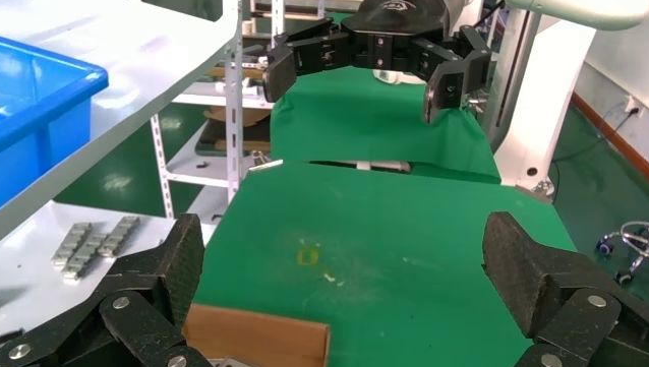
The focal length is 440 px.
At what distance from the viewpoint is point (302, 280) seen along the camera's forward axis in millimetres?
643

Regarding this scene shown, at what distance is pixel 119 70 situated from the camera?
541mm

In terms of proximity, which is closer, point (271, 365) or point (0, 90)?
point (0, 90)

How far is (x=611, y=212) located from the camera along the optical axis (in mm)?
2403

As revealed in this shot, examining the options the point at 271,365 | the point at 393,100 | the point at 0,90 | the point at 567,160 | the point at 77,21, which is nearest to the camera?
the point at 0,90

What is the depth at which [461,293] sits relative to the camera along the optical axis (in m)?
0.641

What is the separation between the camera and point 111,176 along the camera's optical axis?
2.256 metres

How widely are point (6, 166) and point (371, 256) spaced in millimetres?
513

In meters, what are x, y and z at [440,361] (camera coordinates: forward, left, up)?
(0.541, -0.143, -0.220)

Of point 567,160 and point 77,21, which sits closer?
point 77,21

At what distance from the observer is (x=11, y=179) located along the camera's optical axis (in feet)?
0.990

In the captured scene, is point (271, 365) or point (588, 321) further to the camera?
point (271, 365)

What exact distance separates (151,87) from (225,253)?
0.948ft

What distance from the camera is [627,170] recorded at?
9.268 ft

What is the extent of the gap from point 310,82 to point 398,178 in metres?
0.628

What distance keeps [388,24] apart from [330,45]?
0.044 metres

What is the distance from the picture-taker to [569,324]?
9.6 cm

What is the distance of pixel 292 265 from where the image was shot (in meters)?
0.667

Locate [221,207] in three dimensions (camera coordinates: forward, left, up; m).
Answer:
(2.006, 0.472, -0.113)

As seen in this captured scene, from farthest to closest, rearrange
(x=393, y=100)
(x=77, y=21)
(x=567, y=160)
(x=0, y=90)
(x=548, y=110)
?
(x=567, y=160), (x=548, y=110), (x=393, y=100), (x=77, y=21), (x=0, y=90)

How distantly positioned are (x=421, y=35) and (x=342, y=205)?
51.2 centimetres

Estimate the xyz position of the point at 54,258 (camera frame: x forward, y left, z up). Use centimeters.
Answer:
(79.3, 49.8, -13.9)

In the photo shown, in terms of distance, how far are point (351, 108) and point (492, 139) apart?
840 mm
